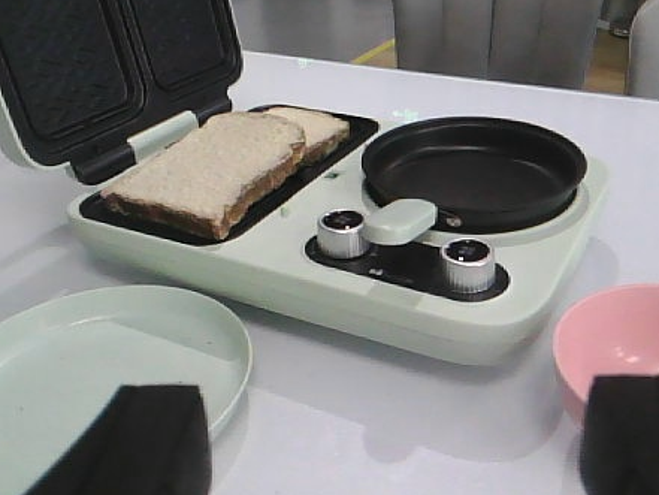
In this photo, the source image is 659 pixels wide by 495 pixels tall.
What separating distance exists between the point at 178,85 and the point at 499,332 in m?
0.390

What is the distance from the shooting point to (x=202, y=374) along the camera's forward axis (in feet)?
1.510

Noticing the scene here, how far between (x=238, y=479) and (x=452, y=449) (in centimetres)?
11.5

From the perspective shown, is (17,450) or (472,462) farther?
(17,450)

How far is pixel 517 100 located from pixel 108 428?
0.818m

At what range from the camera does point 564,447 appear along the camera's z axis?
39.6 cm

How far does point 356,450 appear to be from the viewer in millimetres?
404

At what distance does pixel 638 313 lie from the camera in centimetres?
41.3

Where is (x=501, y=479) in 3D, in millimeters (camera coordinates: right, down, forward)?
(89, 120, 382)

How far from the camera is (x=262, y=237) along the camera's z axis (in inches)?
19.34

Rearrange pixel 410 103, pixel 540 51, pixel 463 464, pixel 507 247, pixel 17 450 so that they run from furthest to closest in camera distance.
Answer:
pixel 540 51 → pixel 410 103 → pixel 507 247 → pixel 17 450 → pixel 463 464

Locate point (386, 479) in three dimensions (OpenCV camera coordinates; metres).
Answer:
(0.030, 0.121, 0.387)

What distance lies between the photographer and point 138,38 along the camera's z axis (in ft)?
2.015

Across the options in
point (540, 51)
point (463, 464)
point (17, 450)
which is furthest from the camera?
point (540, 51)

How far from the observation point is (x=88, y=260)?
598 mm

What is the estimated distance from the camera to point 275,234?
0.494m

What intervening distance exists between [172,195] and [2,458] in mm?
190

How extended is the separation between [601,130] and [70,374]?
57.4cm

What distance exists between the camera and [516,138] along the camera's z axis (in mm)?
587

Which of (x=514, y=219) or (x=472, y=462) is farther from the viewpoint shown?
(x=514, y=219)

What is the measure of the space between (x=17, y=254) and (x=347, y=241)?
1.002 ft

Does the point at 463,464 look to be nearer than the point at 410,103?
Yes

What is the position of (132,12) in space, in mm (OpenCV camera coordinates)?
(-159, -190, 606)
